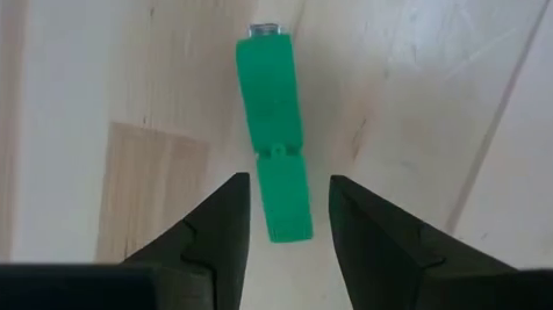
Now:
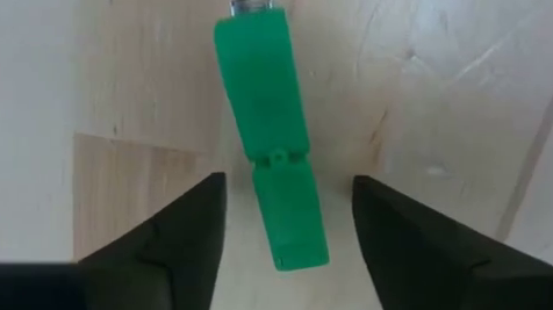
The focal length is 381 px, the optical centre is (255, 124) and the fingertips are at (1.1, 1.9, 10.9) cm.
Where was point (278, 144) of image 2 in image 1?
[279, 140]
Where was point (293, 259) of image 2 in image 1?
[284, 232]
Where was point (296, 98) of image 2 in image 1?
[296, 103]
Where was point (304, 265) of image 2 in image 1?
[293, 238]
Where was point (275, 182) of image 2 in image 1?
[274, 170]
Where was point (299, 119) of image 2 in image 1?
[296, 119]
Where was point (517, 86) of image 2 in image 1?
[469, 103]
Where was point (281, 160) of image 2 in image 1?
[280, 153]
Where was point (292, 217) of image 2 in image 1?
[285, 198]
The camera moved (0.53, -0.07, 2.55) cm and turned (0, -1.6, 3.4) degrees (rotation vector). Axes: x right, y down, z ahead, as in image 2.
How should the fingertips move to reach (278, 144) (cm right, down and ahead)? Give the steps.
Match in image 1: (279, 140)
Lens distortion: small, but there's too little parallax to triangulate reliably
Depth by eye: about 9.6 cm
Right of the camera = (x - centre x) * depth / focal length = (278 - 255) * 9.6 / 381 = 0.6 cm
Down from the camera = (y - centre y) * depth / focal length = (144 - 124) * 9.6 / 381 = 0.5 cm
Offset = (right, down, depth) - fingertips = (0.6, 0.5, 9.6) - (1.1, 1.9, 10.9) = (-0.5, -1.4, -1.3) cm
Between the fingers? maybe
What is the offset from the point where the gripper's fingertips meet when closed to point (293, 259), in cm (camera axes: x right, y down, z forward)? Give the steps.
Match in image 1: (284, 232)
Lens distortion: small
Without the rotation = (284, 232) rotated by (0, 1.6, -3.4) degrees = (301, 230)
Shift in y = 230 - 259 = -29 px
Pixels from centre = 230 - 124 = 106 px
Depth = (focal length * move down - pixels from centre * move ahead) / shift = (381 * (-0.07) - 106 * 2.55) / (-29) = (-26.67 - 270.3) / (-29) = -296.97 / (-29) = 10.2 cm
Right of the camera = (x - centre x) * depth / focal length = (293 - 255) * 10.2 / 381 = 1.0 cm
Down from the camera = (y - centre y) * depth / focal length = (259 - 124) * 10.2 / 381 = 3.6 cm
Offset = (right, down, depth) - fingertips = (1.0, 3.6, 10.2) - (1.1, 1.9, 10.9) = (-0.1, 1.7, -0.7) cm
Between the fingers? maybe
